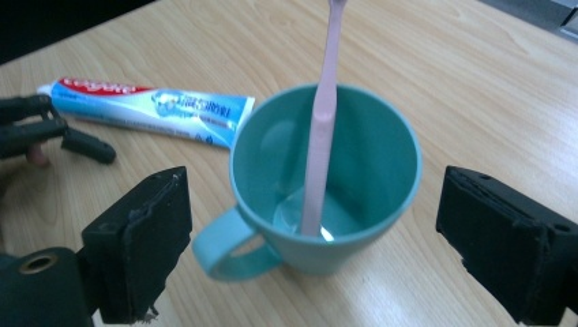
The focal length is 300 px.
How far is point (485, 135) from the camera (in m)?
0.252
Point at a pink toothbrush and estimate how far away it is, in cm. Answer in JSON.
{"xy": [326, 94], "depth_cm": 15.3}
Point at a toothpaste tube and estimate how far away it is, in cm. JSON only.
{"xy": [199, 116], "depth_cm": 26.2}
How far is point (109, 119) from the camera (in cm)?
27.3
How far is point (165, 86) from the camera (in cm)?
31.5
